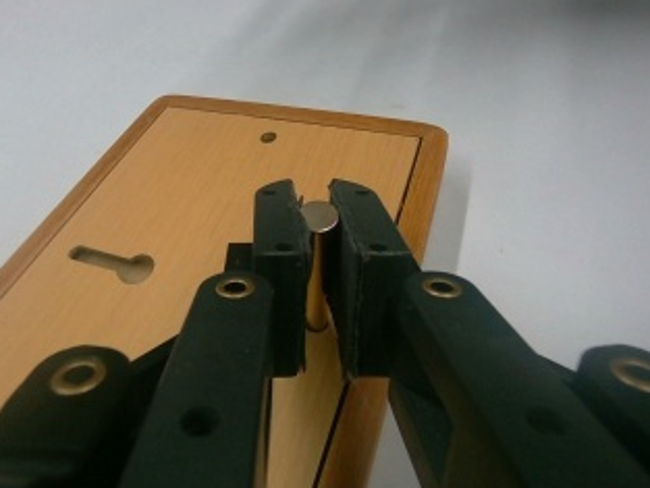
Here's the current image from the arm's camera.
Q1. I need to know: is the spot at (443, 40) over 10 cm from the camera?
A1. yep

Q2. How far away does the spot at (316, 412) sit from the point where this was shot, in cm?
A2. About 9.5 cm.

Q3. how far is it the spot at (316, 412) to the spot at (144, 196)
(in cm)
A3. I get 9.5 cm.

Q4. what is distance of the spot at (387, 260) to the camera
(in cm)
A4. It's about 7.8 cm away.

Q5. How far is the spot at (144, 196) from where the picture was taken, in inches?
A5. It's 5.8 in away.

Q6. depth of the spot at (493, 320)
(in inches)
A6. It's about 2.7 in away.

